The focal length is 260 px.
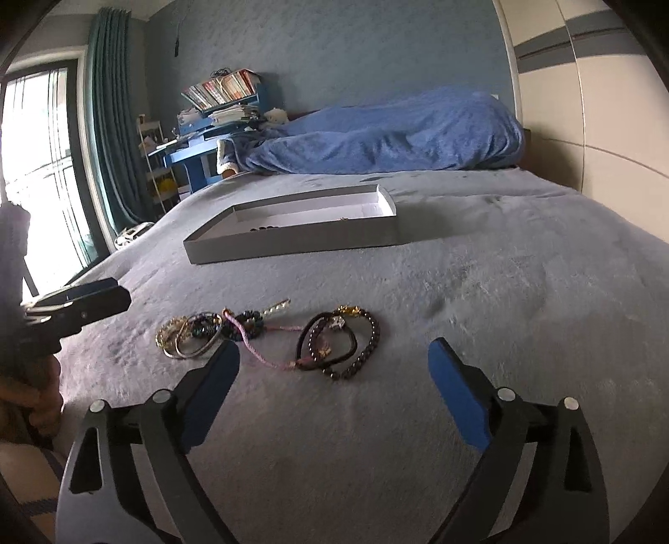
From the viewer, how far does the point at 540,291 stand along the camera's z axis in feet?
0.59

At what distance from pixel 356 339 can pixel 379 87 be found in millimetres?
1903

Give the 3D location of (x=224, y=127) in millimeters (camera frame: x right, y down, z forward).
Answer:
(-652, -897, 1287)

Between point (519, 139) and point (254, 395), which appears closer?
point (254, 395)

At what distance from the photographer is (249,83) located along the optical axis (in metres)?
1.40

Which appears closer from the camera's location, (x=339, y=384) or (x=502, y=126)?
(x=339, y=384)

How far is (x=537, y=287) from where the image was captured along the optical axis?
0.19m

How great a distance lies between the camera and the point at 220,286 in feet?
0.90

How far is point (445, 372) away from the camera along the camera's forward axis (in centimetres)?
8.9

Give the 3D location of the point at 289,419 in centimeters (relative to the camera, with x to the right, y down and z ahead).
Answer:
(-2.3, 7.9, 12.4)

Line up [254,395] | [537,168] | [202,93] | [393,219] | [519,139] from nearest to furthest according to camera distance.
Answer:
1. [254,395]
2. [393,219]
3. [519,139]
4. [537,168]
5. [202,93]

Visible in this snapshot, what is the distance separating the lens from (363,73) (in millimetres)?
1414

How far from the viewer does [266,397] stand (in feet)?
0.46

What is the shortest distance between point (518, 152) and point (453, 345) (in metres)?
1.04

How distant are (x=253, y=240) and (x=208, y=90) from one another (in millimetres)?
1926

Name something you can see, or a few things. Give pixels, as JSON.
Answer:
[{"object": "pink cord", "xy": [268, 356]}]

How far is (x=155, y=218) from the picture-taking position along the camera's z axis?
1862 millimetres

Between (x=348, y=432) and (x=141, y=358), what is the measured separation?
7.49 inches
